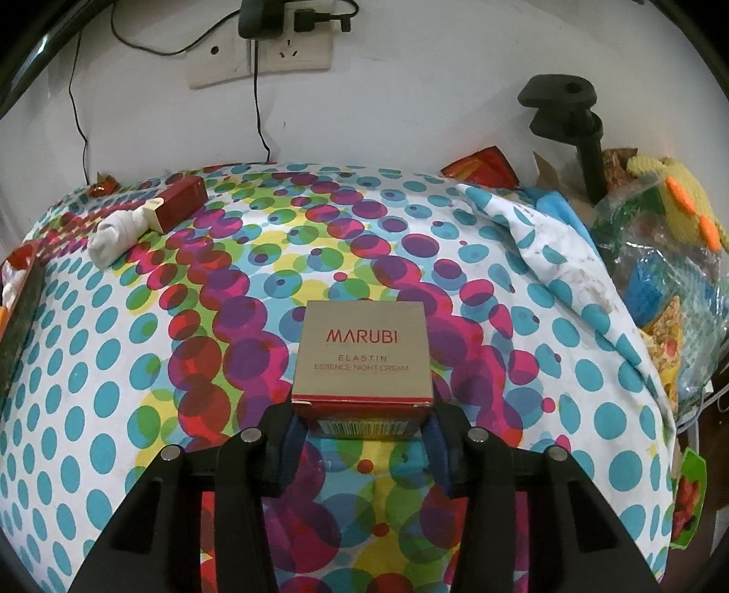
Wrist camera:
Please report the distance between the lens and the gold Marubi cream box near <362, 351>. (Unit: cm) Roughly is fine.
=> 10
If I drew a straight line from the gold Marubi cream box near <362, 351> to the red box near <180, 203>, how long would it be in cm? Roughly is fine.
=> 22
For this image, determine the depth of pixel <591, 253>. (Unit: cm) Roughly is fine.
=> 16
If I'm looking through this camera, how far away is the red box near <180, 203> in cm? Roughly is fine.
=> 20
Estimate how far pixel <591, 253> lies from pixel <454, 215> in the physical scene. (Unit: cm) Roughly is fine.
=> 12
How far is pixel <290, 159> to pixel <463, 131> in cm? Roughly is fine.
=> 20
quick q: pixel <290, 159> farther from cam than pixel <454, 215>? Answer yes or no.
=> Yes.
